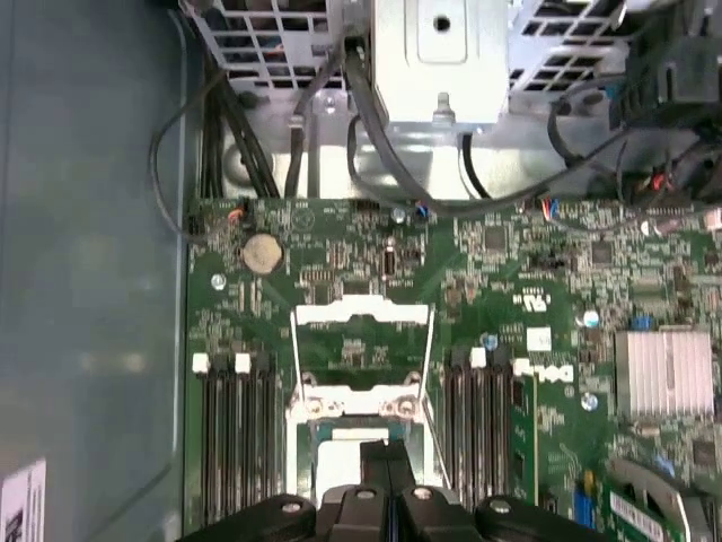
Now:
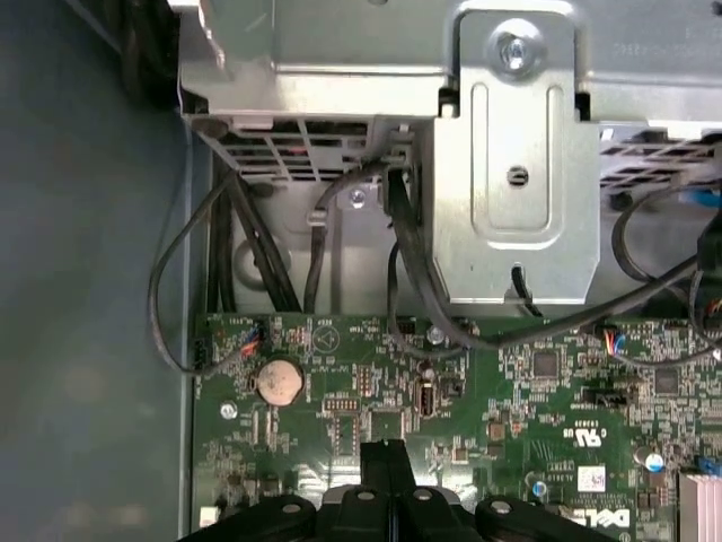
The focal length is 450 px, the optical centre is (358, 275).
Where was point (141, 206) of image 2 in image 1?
[144, 79]
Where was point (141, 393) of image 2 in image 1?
[142, 236]
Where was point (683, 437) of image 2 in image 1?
[617, 302]
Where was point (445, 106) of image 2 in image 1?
out of view
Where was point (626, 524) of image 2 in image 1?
[570, 379]
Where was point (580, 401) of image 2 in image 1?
[526, 271]
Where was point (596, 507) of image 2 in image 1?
[543, 364]
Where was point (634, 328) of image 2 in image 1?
[572, 207]
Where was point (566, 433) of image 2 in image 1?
[515, 298]
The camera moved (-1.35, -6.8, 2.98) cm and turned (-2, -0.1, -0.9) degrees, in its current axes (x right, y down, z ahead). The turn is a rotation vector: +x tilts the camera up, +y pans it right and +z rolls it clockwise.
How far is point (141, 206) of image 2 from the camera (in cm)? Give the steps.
In image 1: (144, 79)
Lens distortion: small
Without the rotation = (144, 79) rotated by (2, 0.1, 0.9) degrees = (145, 57)
Parallax in y = 57 − 206 = -149 px
Pixels from centre = 57 − 275 = -218 px
Depth = (focal length × move down − pixels from centre × move ahead) / parallax = (450 × (-6.8) − (-218) × 2.98) / (-149) = (-3060 − (-649.64)) / (-149) = -2410.36 / (-149) = 16.2 cm
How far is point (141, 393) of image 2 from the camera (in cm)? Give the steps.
In image 1: (142, 236)
Lens distortion: small
Without the rotation = (142, 236) rotated by (2, 0.1, 0.9) degrees = (143, 217)
Parallax in y = 217 − 393 = -176 px
Pixels from centre = 217 − 275 = -58 px
Depth = (focal length × move down − pixels from centre × move ahead) / parallax = (450 × (-6.8) − (-58) × 2.98) / (-176) = (-3060 − (-172.84)) / (-176) = -2887.16 / (-176) = 16.4 cm
